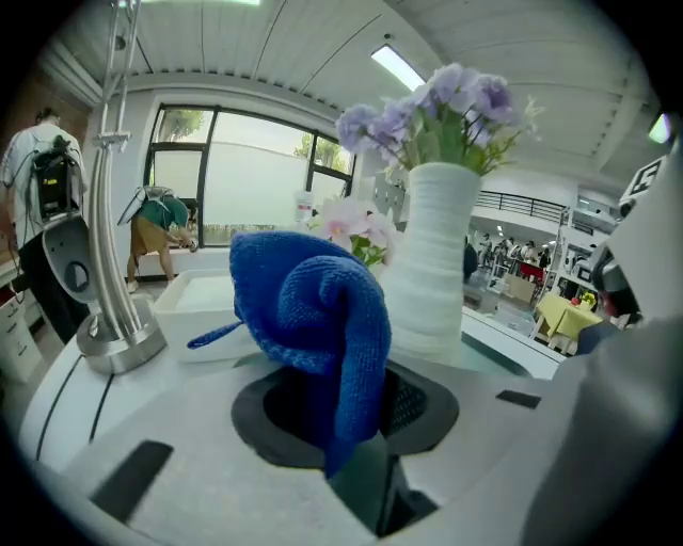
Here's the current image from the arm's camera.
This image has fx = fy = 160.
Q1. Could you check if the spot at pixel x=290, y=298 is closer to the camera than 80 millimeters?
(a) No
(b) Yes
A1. b

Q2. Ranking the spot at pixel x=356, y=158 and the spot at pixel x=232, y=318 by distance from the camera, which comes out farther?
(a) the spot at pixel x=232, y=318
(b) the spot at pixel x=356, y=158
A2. b

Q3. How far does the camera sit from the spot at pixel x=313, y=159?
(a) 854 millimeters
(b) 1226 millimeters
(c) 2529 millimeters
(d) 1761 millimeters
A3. c

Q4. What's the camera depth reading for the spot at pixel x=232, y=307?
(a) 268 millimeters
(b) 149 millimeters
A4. b

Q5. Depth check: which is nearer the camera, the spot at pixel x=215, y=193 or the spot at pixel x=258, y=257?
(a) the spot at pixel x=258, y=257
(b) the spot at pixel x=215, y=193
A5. a

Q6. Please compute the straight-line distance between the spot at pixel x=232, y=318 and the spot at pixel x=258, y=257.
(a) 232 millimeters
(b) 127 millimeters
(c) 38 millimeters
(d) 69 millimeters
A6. b

